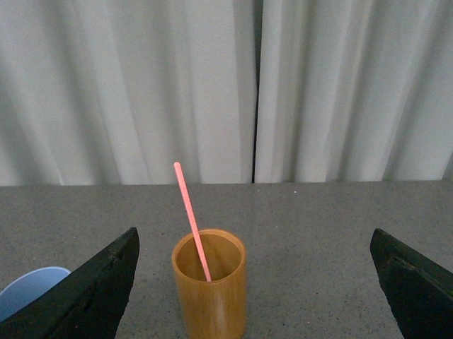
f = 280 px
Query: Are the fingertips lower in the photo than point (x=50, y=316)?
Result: No.
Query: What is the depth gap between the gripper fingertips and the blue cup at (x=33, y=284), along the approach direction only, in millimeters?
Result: It's 129 mm.
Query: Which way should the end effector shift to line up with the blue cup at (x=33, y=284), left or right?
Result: Pretty sure it's left.
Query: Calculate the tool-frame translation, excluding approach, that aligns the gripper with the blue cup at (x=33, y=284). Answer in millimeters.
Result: It's 222 mm left and 192 mm down.
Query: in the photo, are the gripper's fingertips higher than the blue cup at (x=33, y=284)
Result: Yes.
